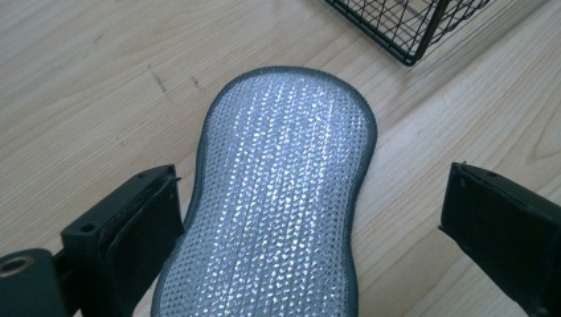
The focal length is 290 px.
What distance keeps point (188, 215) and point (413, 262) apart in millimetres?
118

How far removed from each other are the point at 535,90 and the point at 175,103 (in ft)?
0.716

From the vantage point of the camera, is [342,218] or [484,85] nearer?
[342,218]

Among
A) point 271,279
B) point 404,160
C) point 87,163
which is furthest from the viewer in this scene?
point 87,163

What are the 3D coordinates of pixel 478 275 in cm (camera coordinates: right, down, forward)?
(9.3, 5.5, 13.5)

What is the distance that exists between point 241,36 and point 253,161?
0.104 metres

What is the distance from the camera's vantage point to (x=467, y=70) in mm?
172

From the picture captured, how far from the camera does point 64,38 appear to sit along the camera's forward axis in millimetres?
231

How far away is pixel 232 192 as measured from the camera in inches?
5.97

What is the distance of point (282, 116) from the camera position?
16.4 cm

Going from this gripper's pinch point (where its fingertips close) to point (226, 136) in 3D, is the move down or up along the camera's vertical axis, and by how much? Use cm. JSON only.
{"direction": "up", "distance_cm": 2.0}

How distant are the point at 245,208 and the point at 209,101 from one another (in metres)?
0.082

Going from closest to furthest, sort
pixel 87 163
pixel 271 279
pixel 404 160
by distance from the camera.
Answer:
1. pixel 271 279
2. pixel 404 160
3. pixel 87 163

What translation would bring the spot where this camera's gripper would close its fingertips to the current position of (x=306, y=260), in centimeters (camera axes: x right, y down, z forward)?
(0.3, 4.1, 2.4)

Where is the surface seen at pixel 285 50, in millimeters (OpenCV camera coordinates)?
(3, -74, 196)

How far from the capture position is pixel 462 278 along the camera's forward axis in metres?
0.135

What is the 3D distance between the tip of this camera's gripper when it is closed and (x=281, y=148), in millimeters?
47

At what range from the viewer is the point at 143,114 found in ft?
0.638

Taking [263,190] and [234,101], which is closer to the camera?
[263,190]

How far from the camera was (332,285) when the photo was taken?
13.3 cm

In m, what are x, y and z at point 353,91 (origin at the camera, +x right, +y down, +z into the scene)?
(0.043, -0.039, 0.168)

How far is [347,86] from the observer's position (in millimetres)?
169

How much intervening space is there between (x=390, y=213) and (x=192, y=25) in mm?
192

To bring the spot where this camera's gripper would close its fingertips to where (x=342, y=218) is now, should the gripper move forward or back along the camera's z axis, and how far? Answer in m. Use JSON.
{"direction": "forward", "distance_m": 0.031}

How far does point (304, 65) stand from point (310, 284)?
13.3 cm

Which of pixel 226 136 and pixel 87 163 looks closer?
pixel 226 136

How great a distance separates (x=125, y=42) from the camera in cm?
22.0
